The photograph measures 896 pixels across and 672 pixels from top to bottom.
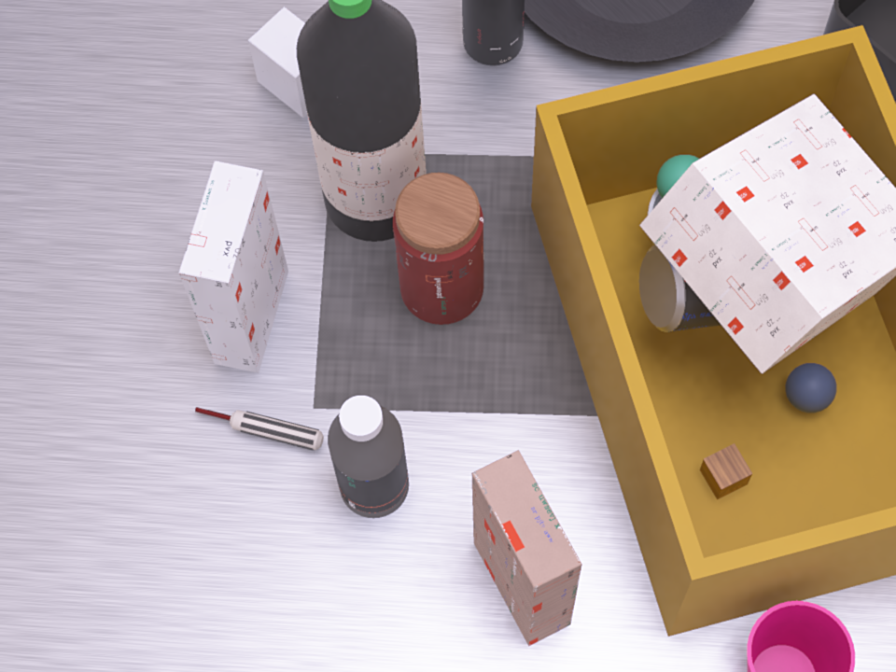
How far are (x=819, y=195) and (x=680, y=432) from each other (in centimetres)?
25.2

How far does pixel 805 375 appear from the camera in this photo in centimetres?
137.0

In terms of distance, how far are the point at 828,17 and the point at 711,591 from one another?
578 millimetres

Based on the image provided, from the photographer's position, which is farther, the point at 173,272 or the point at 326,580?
the point at 173,272

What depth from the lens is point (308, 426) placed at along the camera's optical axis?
4.617 feet

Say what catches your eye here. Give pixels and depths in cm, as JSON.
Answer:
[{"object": "ball", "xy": [811, 387], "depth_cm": 136.7}, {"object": "screwdriver", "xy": [271, 428], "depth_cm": 139.0}]

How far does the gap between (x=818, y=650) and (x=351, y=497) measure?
0.368 m

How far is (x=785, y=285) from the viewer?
3.890 ft

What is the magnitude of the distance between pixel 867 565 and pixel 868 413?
15.6 centimetres

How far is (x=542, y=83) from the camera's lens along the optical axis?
4.999 ft

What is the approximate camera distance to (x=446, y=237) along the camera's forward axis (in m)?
1.305

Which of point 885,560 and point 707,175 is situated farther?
point 885,560

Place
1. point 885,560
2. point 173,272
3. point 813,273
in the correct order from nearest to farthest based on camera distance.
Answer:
point 813,273
point 885,560
point 173,272

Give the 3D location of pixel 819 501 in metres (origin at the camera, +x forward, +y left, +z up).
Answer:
(1.371, -0.291, -0.130)

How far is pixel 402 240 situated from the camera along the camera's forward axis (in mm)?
1324

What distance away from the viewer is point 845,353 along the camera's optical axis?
141.8 cm

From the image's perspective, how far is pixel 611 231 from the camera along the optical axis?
1464 mm

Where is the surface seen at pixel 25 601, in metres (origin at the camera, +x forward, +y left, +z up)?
(1.357, 0.327, -0.206)
